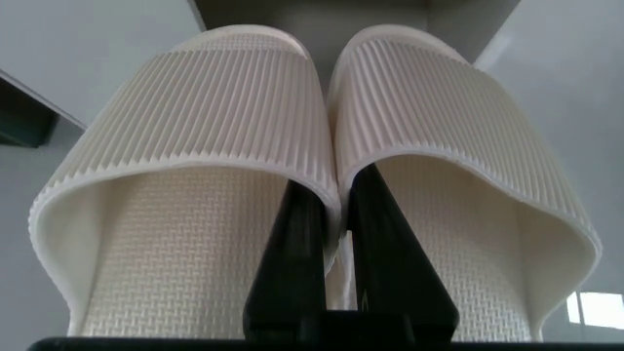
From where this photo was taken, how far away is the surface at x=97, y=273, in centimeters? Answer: 12.0 cm.
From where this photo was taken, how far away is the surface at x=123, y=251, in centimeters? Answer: 12.3 cm.
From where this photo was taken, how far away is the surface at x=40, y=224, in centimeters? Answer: 9.8 cm.
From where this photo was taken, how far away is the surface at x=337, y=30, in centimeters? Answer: 54.9 cm.
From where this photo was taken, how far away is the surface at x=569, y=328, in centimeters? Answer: 53.5 cm.
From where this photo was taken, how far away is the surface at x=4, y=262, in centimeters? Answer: 62.6 cm.
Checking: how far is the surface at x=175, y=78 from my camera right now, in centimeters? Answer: 12.1 cm.
